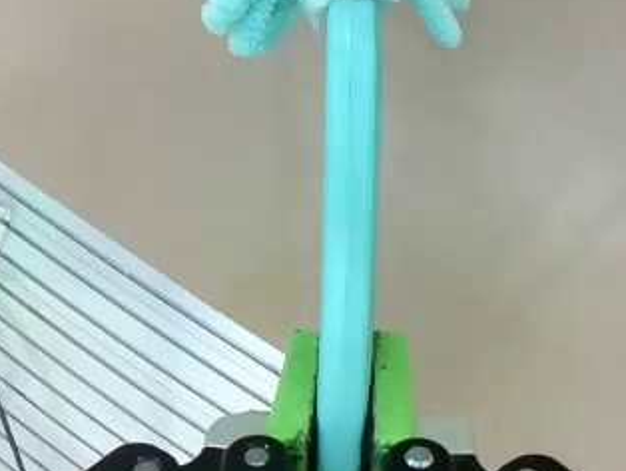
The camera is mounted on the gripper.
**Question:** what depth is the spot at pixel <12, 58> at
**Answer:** 486mm

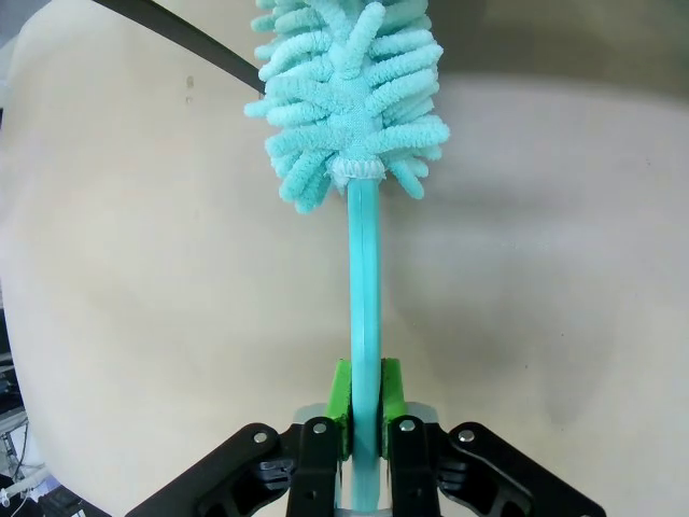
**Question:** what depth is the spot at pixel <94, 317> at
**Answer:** 289mm

